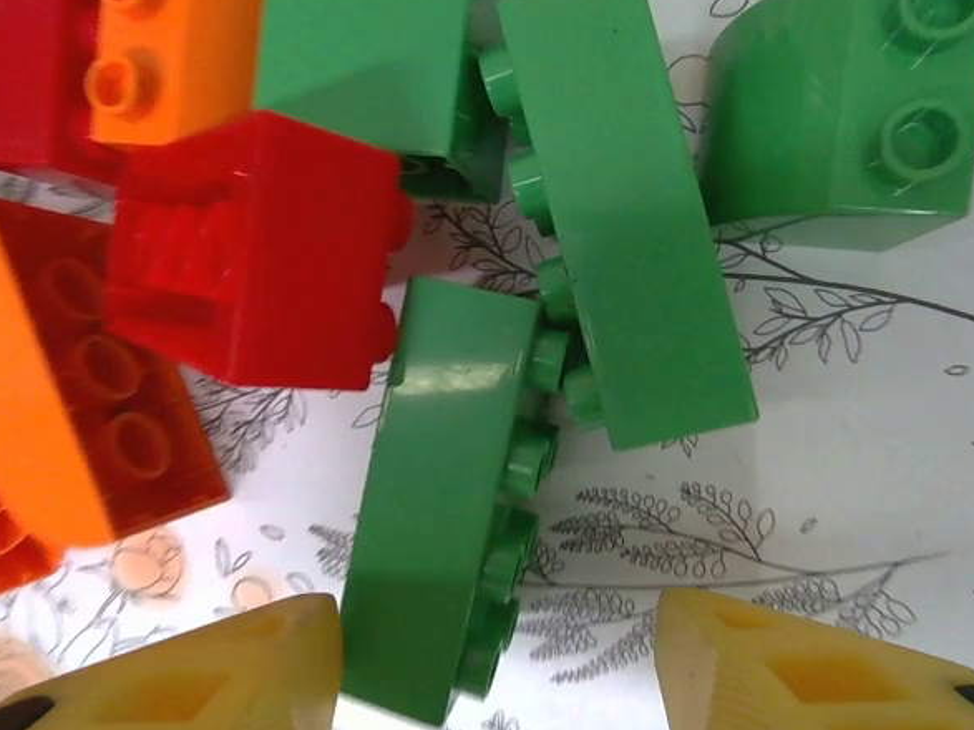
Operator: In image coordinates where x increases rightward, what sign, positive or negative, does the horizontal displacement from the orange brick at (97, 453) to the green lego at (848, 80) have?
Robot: Positive.
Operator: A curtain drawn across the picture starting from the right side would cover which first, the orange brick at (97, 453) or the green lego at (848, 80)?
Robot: The green lego.
